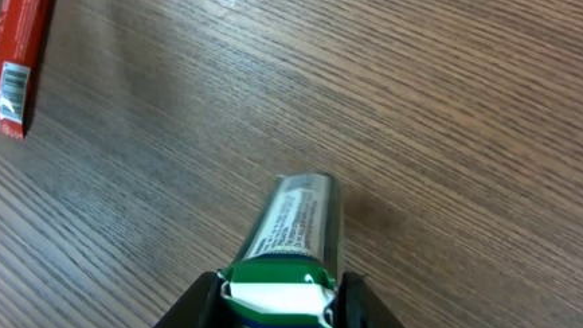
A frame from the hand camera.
Input: whats the distance to the red packet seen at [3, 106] from the gripper fingers
Give it in millimetres. A rough figure will do. Tell me briefly.
Output: About 224 mm from the red packet.
Input: Can you tell how far the black-and-white barcode seen at [14, 73] is from the camera, in millimetres? A rough figure will do. Tell me briefly.
Output: Estimated at 244 mm.
Input: Tell me whether the black-and-white barcode seen at [14, 73] is left or right of the end effector. Tell me briefly.
Output: Looks like left.
